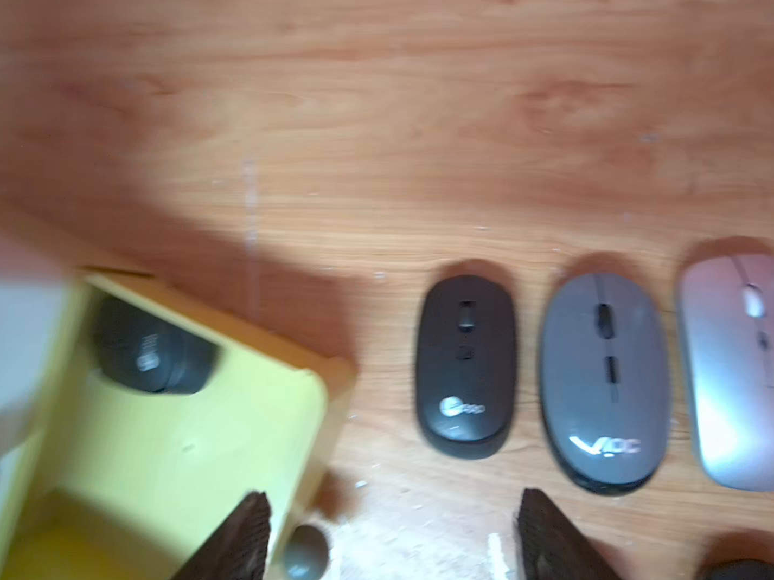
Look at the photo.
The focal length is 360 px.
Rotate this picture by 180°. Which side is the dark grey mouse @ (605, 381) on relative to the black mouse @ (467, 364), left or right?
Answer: Left.
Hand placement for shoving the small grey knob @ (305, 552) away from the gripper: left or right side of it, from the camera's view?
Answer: Right.
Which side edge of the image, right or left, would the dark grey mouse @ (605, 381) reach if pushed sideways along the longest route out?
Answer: Left.
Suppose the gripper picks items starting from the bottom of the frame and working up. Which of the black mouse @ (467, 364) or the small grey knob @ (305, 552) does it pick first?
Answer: The small grey knob.
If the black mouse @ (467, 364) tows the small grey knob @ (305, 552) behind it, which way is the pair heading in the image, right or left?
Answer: Right.
